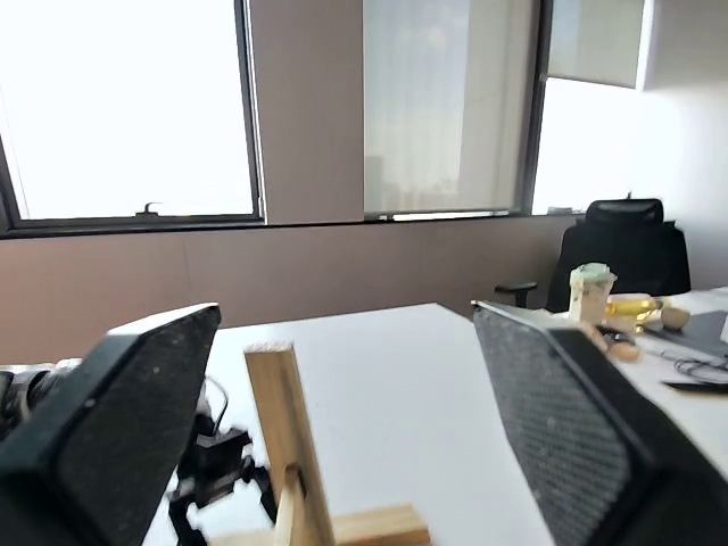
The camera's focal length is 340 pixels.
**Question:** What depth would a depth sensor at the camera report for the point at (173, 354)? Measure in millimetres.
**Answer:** Maybe 77 mm.

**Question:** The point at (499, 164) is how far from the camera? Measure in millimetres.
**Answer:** Its depth is about 1777 mm.

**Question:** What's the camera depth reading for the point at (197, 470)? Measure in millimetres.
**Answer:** The point at (197, 470) sits about 294 mm away.

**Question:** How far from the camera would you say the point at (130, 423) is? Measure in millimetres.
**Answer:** Around 64 mm.

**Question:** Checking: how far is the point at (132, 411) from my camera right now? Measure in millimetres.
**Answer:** It's 64 mm away.

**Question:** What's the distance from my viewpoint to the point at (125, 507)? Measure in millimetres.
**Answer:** Around 62 mm.

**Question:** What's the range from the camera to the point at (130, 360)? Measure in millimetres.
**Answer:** About 65 mm from the camera.

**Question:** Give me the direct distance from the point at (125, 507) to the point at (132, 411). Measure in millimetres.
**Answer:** Close to 17 mm.

